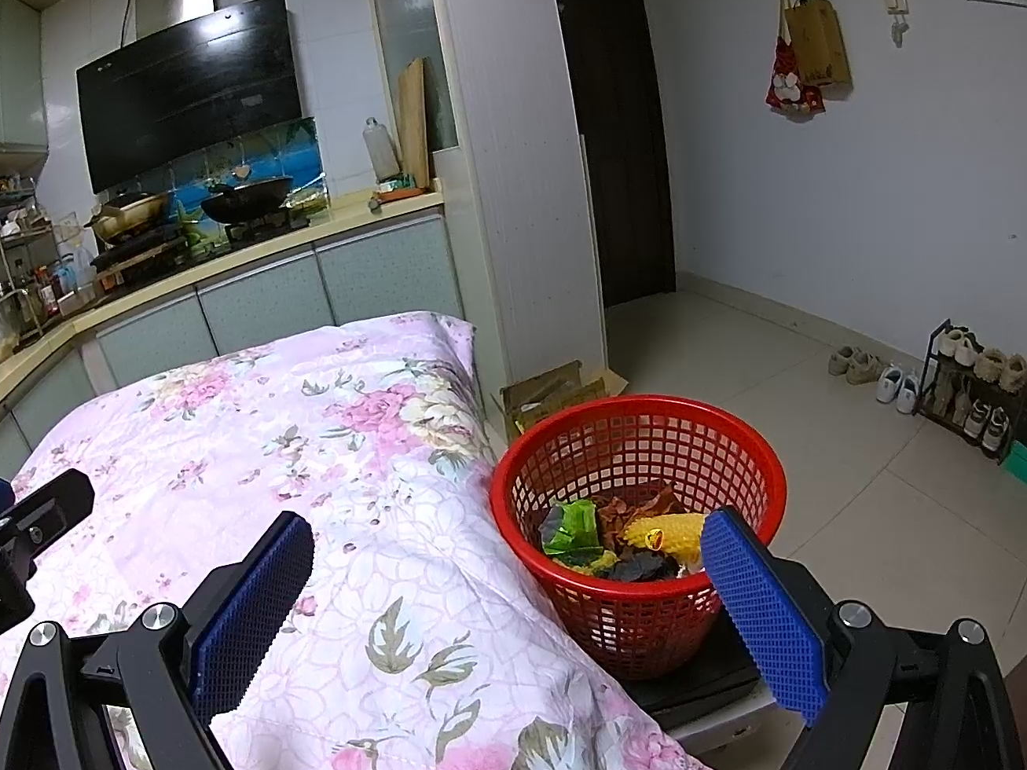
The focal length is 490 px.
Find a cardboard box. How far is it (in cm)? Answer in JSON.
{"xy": [526, 402], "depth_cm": 132.5}
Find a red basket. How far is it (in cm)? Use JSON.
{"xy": [644, 629], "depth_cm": 27.3}
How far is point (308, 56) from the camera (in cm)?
139.3
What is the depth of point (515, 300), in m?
1.229
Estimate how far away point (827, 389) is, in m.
1.447
